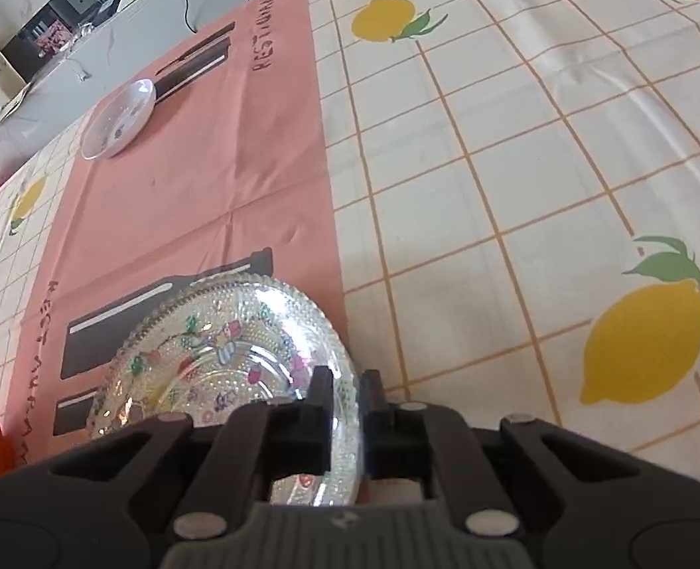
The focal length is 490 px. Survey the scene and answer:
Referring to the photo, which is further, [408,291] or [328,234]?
[328,234]

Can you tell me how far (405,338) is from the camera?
18.3cm

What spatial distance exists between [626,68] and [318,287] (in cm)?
17.7

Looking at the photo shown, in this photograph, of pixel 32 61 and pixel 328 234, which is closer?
pixel 328 234

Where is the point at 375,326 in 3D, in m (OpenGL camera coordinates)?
(0.010, -0.016, -0.191)

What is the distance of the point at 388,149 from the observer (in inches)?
9.31

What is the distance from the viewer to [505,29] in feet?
0.791

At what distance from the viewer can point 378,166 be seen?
0.766 feet

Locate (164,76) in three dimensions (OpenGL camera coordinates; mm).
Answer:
(-182, 203, -433)

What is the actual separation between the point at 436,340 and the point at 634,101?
0.136 meters

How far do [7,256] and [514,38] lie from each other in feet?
1.629

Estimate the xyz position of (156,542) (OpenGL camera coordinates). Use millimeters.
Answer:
(-24, -32, -53)

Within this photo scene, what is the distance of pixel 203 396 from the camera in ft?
0.614

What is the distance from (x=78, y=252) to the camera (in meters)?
0.340

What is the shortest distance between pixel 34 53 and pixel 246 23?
1.679 meters

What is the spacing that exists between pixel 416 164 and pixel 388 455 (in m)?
0.159

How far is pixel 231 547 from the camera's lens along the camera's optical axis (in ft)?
0.172

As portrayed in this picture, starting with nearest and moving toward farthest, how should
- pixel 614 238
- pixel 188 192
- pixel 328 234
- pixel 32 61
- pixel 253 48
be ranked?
pixel 614 238, pixel 328 234, pixel 188 192, pixel 253 48, pixel 32 61

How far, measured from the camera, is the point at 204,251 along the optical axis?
0.264 m

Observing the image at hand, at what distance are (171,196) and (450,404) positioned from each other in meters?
0.233

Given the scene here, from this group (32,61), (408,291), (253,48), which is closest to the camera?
(408,291)

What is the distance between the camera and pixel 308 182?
250 millimetres

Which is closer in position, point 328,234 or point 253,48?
point 328,234
